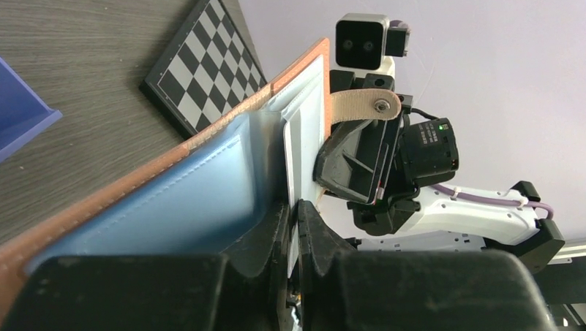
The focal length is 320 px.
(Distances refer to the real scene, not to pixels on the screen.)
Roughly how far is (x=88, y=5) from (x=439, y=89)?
0.663m

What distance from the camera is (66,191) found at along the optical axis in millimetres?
258

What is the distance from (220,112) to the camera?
47.9 cm

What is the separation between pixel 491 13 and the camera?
63.7cm

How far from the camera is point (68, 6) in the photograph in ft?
0.983

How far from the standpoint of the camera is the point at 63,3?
0.968 ft

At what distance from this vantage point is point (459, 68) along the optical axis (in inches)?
26.86

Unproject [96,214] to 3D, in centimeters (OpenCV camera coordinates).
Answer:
(-4.9, 1.2, 7.8)

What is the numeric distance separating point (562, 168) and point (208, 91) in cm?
78.9

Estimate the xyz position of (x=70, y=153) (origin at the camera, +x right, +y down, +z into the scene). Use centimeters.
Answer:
(-18.9, -1.0, 26.8)

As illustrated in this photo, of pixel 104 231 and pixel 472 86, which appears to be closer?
pixel 104 231

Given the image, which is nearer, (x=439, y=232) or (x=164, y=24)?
(x=164, y=24)

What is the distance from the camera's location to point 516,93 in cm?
67.6

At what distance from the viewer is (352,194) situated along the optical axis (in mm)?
221

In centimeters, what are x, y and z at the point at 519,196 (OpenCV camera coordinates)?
(30.1, 4.2, 41.1)

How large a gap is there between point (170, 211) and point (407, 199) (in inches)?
12.40

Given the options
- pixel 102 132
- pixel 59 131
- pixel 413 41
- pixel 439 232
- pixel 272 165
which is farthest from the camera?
pixel 413 41

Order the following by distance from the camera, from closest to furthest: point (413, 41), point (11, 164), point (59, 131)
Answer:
point (11, 164)
point (59, 131)
point (413, 41)

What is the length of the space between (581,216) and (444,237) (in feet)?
1.675

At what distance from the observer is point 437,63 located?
0.688 meters

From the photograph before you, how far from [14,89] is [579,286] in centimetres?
121.7

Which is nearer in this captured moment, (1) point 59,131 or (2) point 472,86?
(1) point 59,131

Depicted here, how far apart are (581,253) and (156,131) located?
3.182 feet
